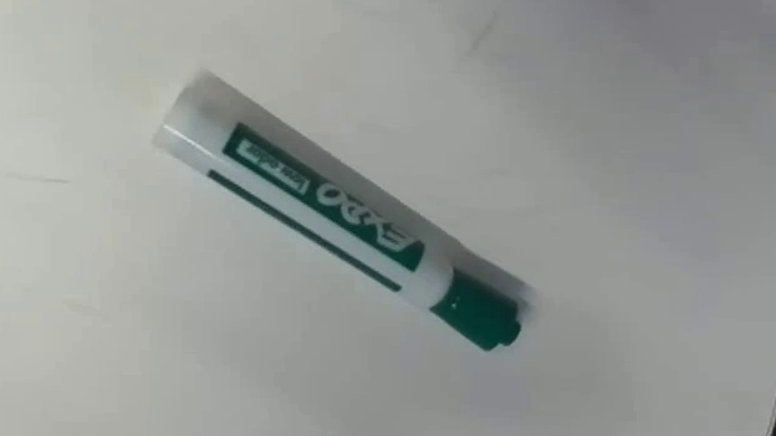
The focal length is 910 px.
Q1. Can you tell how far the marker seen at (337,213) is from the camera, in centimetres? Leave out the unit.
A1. 25.7

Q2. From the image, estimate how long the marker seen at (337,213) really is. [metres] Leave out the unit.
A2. 0.119

